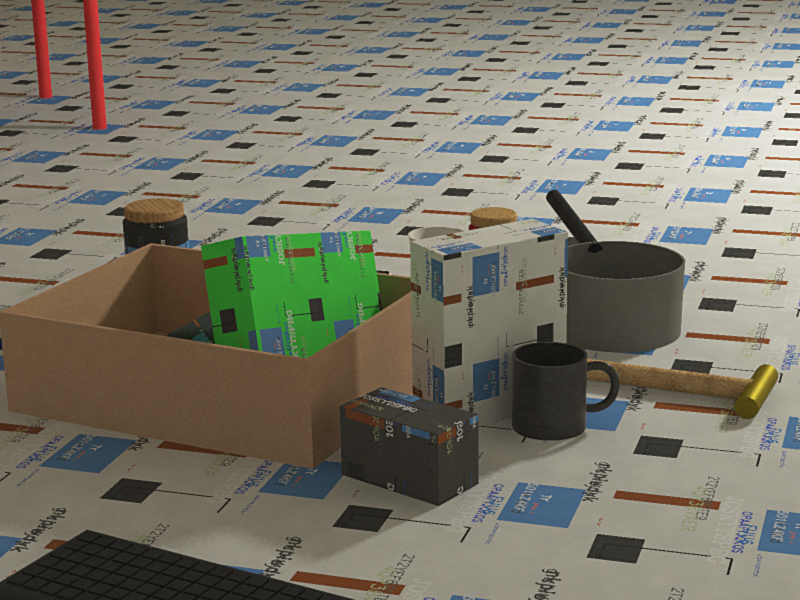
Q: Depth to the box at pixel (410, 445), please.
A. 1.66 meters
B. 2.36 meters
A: A. 1.66 meters
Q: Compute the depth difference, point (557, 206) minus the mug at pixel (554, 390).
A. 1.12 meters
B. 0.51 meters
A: B. 0.51 meters
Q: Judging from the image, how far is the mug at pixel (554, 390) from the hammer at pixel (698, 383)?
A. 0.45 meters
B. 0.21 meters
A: B. 0.21 meters
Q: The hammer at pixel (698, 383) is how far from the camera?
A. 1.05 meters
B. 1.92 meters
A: B. 1.92 meters
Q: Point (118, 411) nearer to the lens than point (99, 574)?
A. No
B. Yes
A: A. No
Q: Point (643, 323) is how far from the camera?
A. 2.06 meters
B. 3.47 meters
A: A. 2.06 meters
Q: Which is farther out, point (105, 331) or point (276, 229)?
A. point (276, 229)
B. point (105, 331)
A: A. point (276, 229)
